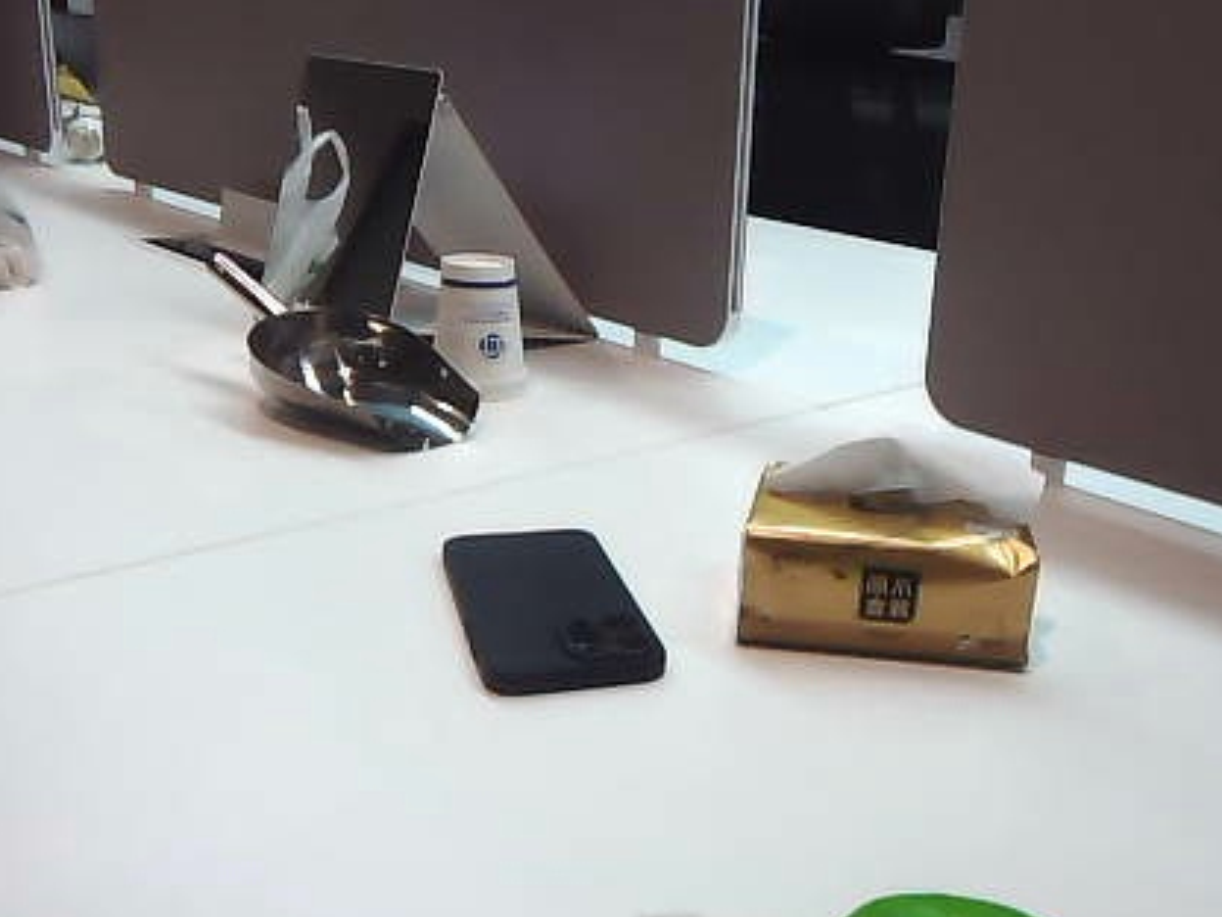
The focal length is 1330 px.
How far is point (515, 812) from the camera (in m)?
0.477
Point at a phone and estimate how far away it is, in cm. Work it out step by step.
Location: (553, 621)
Edges: (461, 618), (634, 601)
Apparent size = sqrt((634 - 461)^2 + (618 - 601)^2) = 174 px
Actual size: about 8.0 cm
Depth = focal length * actual size / apparent size = 1330 * 8.0 / 174 = 61.1 cm
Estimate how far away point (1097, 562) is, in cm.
74.8
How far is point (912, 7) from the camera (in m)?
1.957
